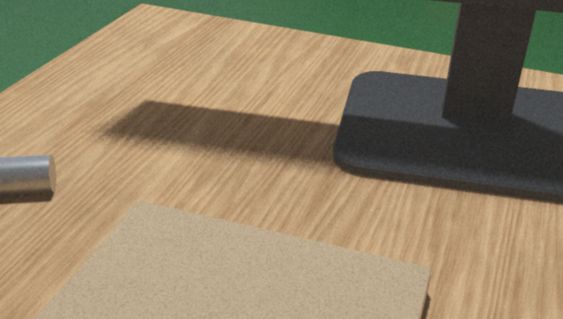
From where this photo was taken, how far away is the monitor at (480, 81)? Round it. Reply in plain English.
Around 57 centimeters.
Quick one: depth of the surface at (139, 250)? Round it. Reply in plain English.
Close to 42 centimeters.
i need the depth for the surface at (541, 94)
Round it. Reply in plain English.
Estimated at 63 centimeters.
